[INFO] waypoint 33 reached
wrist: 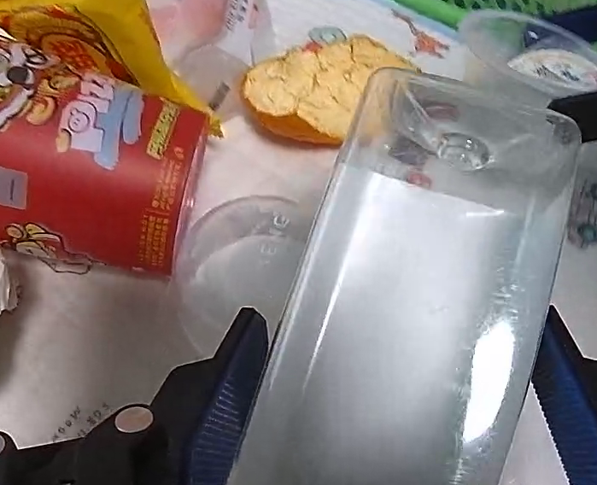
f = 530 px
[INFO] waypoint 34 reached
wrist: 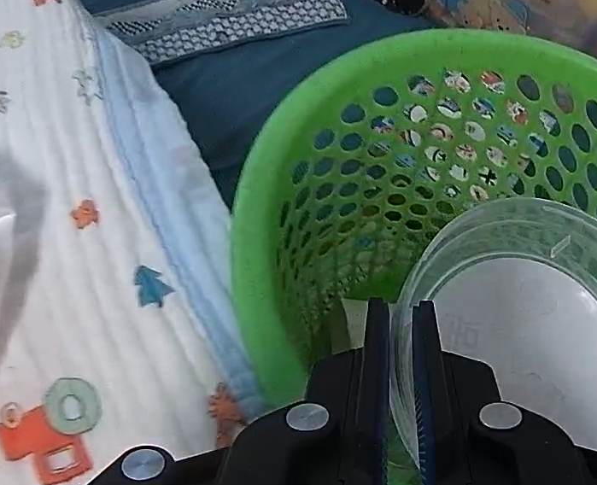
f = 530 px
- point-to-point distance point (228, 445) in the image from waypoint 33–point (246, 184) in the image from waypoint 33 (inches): 5.5
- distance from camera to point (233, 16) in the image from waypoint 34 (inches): 27.7
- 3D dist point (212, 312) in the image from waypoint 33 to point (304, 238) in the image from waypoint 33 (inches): 1.9
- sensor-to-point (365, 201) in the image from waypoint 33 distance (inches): 4.3
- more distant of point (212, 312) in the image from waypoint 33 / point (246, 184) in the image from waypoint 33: point (246, 184) in the image from waypoint 33
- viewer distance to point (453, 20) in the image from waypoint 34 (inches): 26.5
